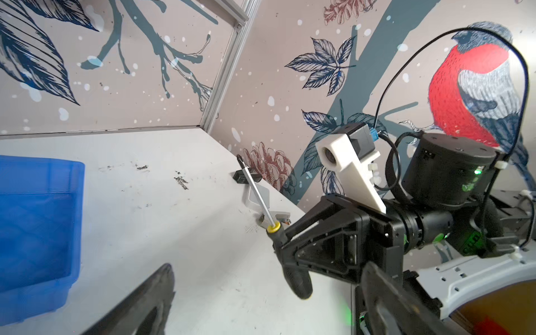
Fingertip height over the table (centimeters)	24
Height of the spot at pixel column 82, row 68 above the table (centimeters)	12
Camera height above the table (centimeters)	32
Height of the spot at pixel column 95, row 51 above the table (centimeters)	16
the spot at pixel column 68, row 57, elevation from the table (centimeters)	14
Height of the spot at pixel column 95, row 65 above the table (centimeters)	13
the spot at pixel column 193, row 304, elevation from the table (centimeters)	0
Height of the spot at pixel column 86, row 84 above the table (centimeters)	9
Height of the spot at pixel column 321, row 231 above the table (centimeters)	23
